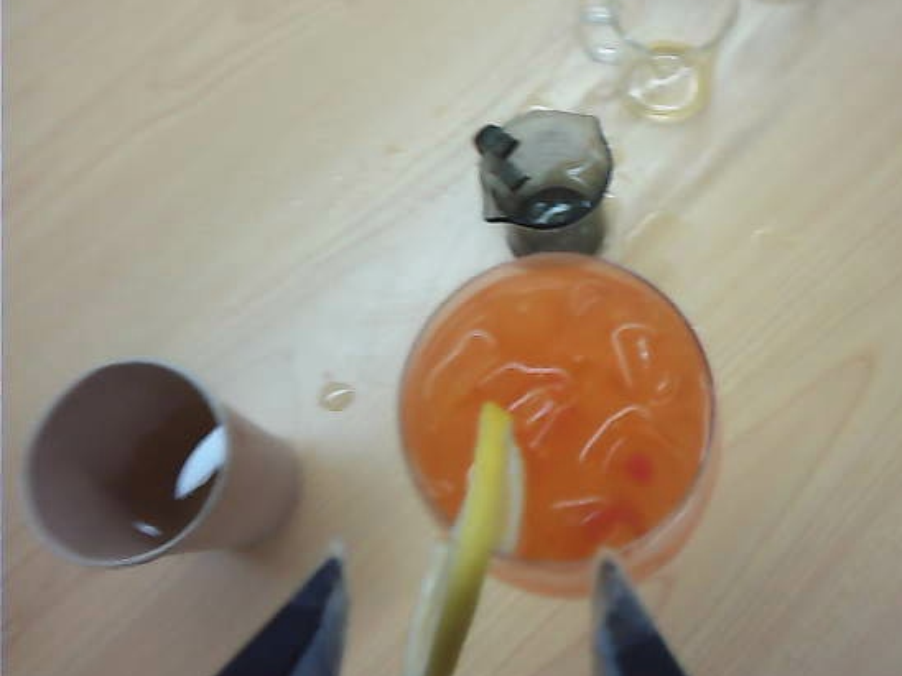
Depth-wise, along the approach, the lemon slice at x=484, y=528 lies in front of the fingers by 2 cm.
To bring the tool in line with the beige paper cup at x=144, y=471, nudge it left.
Along the tool axis, the beige paper cup at x=144, y=471 sits beyond the tool tip by 18 cm.
